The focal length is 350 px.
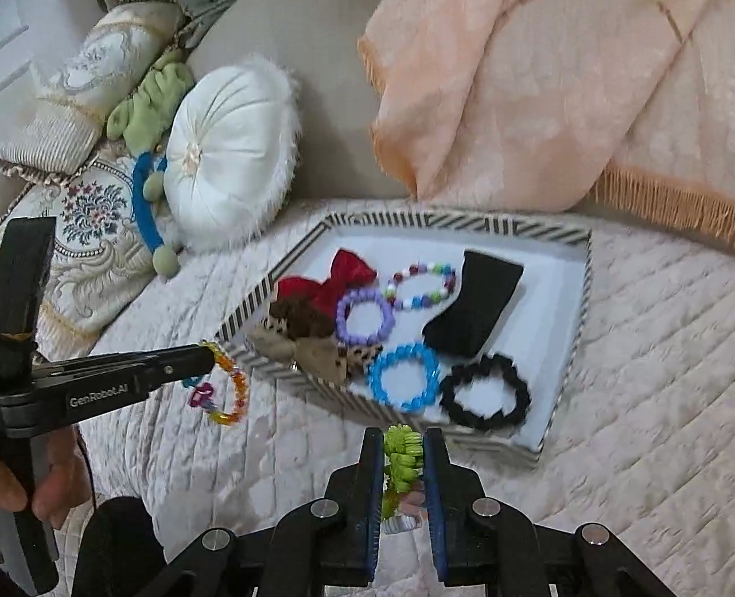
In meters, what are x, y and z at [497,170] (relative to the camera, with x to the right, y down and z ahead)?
(0.155, -0.164, 0.398)

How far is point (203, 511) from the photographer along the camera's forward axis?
23.4cm

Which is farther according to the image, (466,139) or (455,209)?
(455,209)

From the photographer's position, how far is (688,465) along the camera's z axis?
139 mm

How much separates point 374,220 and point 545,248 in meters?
0.207

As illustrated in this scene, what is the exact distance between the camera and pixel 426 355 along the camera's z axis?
0.269 meters

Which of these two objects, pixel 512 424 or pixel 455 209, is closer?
pixel 512 424

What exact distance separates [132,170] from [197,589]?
36.75 inches

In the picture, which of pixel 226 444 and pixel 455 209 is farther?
pixel 455 209

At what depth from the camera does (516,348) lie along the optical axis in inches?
10.20

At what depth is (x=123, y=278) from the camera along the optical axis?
0.637 m

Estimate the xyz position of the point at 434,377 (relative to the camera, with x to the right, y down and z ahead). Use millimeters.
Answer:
(50, 59, 258)

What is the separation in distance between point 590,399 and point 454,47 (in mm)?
400

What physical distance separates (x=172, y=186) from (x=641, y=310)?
31.60 inches

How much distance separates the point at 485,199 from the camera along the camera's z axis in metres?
0.421

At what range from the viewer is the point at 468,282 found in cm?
29.1

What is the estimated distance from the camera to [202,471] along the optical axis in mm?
265

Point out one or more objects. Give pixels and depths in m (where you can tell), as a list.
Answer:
- peach fringed blanket (592, 69)
- white round cushion (226, 154): 0.526 m
- bracelet (229, 387)
- striped tray (550, 344): 0.251 m
